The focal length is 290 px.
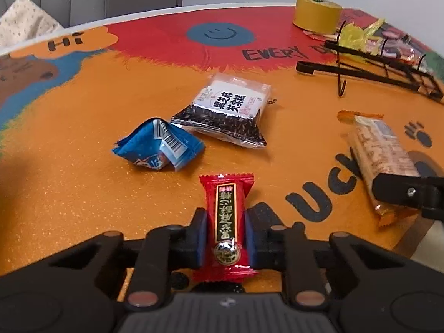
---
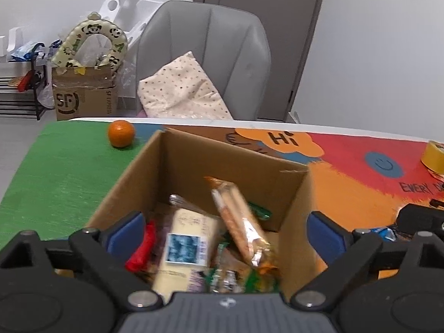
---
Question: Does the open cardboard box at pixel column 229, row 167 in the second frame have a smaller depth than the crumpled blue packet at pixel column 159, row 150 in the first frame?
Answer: No

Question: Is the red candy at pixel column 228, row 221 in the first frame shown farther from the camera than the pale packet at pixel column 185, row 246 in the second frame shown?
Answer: No

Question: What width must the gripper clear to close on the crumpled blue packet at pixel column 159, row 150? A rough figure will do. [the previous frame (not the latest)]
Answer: Approximately 4 cm

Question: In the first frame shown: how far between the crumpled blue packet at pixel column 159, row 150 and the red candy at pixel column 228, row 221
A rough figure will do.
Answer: Approximately 7 cm

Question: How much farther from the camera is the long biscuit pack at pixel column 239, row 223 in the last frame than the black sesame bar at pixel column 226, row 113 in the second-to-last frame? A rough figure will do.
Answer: 3 cm

